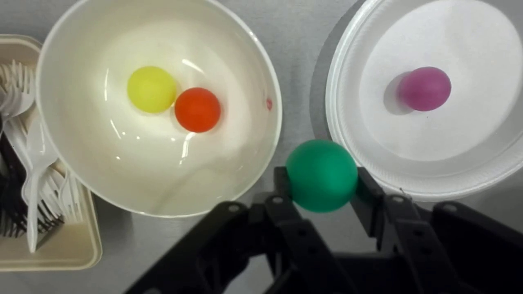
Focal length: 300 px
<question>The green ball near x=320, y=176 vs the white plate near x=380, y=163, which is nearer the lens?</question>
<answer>The green ball.</answer>
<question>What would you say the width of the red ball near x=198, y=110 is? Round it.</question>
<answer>4cm.</answer>
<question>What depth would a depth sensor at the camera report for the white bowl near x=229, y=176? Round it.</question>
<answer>26cm.</answer>
